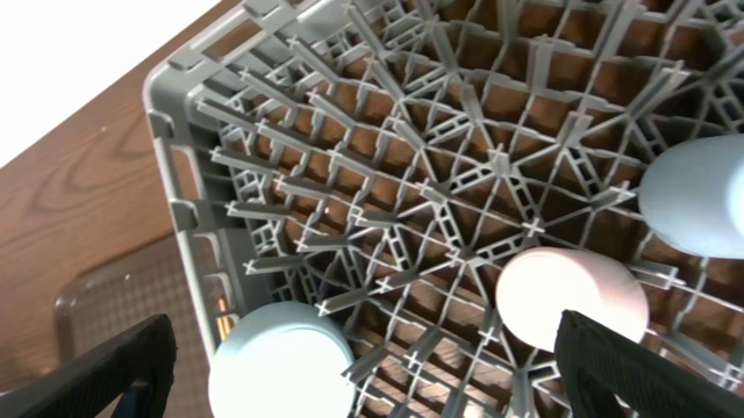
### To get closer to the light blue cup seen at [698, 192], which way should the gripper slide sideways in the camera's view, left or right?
right

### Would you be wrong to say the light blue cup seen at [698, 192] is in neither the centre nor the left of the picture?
no

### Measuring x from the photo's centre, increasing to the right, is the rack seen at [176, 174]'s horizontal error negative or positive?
negative

